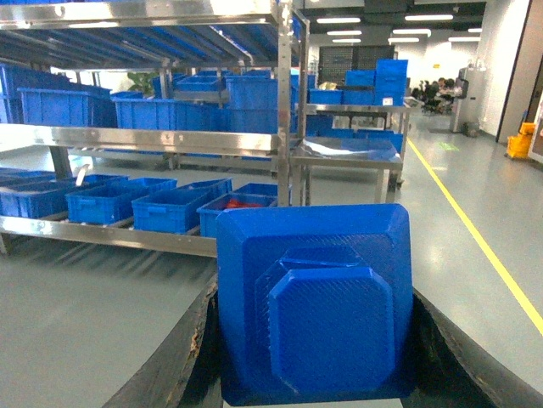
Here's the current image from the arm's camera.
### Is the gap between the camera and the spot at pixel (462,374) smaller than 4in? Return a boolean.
true

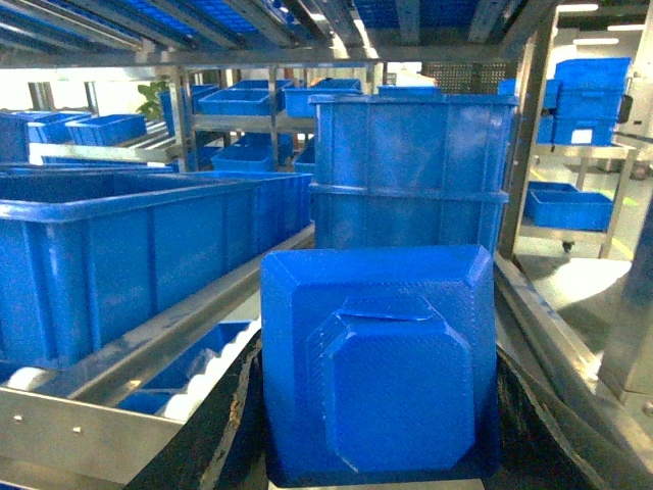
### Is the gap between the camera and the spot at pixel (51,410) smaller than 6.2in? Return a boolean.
false

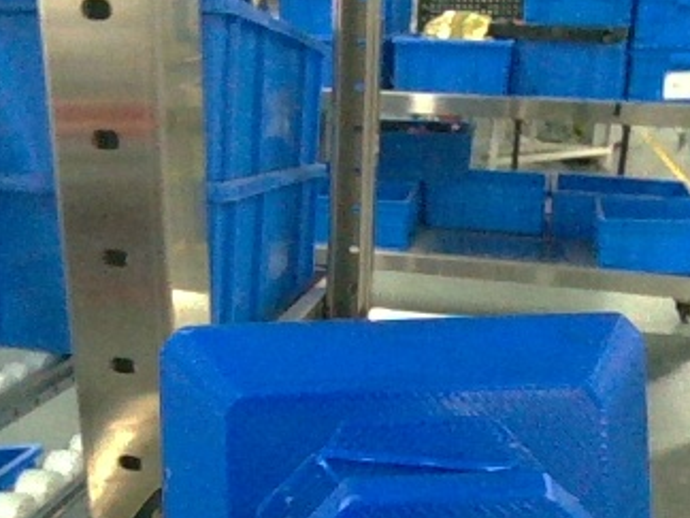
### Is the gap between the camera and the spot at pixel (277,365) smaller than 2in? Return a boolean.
false

